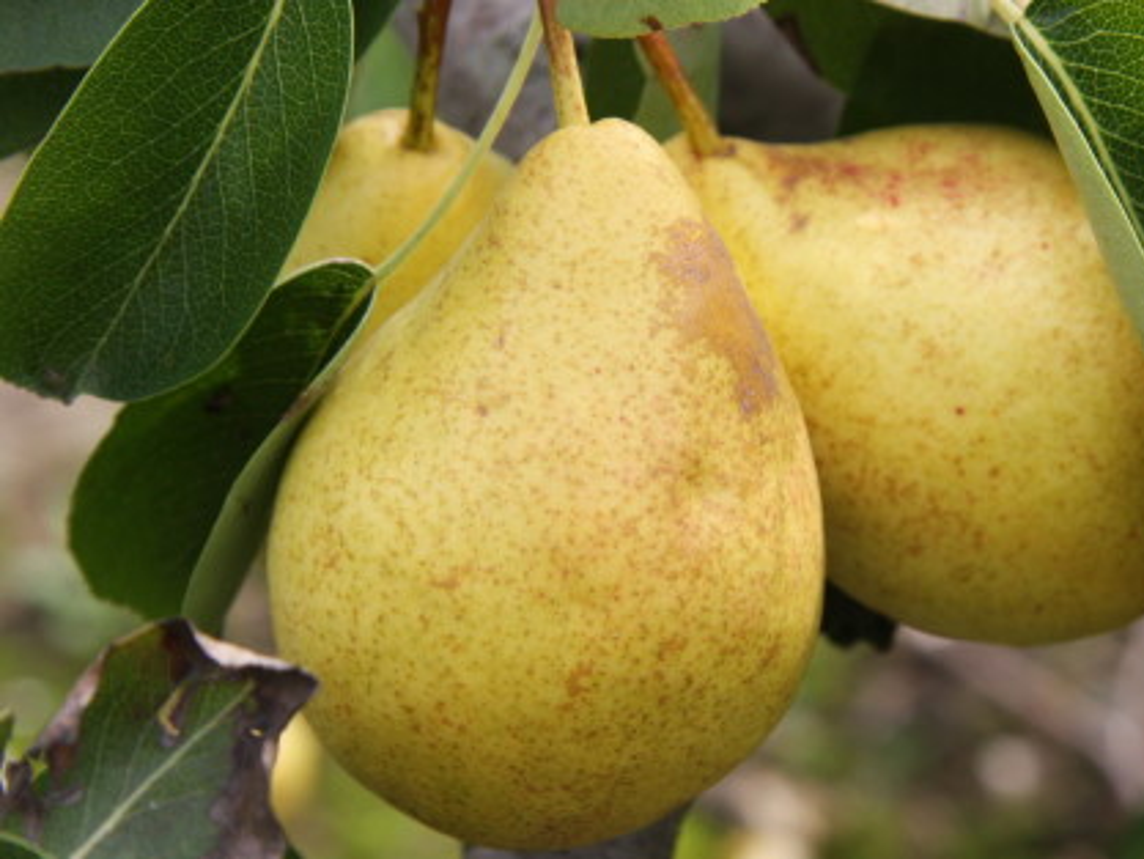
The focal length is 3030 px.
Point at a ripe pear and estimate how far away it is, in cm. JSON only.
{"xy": [558, 517], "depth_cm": 37.2}
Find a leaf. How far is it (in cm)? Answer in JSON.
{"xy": [201, 448], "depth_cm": 42.2}
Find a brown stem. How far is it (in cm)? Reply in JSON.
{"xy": [681, 94], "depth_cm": 42.4}
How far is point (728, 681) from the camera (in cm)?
38.3
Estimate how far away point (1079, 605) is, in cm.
41.9
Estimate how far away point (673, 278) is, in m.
0.391
